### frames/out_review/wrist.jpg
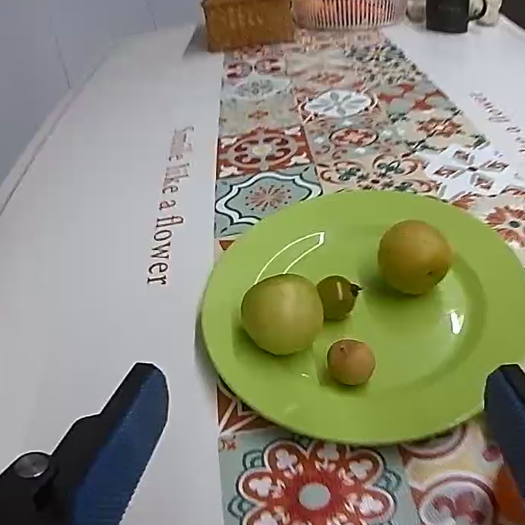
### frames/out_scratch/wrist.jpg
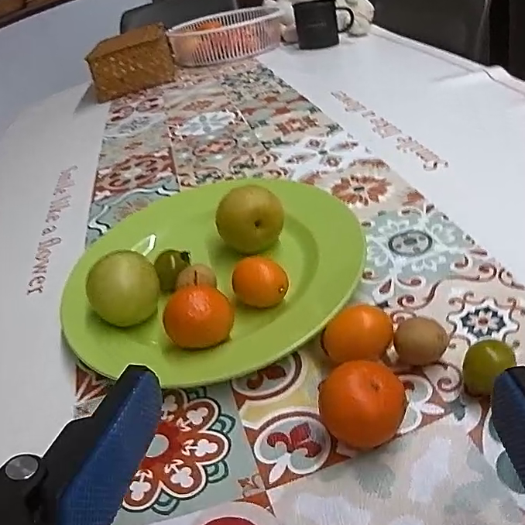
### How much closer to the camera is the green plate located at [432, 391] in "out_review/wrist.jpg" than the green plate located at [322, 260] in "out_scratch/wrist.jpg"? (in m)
0.063 meters

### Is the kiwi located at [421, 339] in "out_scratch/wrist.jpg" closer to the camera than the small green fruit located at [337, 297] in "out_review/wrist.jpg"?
yes

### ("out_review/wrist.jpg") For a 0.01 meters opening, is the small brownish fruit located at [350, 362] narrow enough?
no

